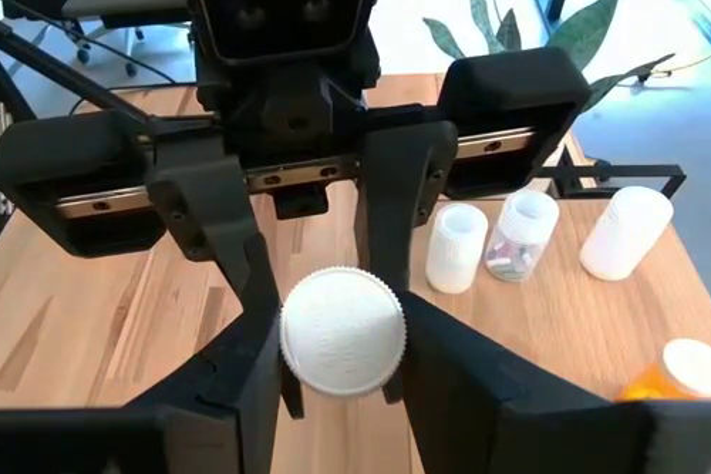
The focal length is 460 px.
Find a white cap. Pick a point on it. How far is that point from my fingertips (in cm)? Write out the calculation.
Where the fingertips would meet: at (342, 311), depth ≈ 10.9 cm
White cap: at (340, 319), depth ≈ 9.3 cm
Forward = object depth − fingertip depth = 9.3 − 10.9 = -1.6 cm
Right of the fingertips ≈ -0.2 cm
Down from the fingertips ≈ -0.1 cm
Distance = √(forward² + right² + down²) = √((-1.6)² + (-0.2)² + (-0.1)²) = 1.6 cm
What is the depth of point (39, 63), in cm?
56.9
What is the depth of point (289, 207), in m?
0.177
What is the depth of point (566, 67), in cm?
15.1
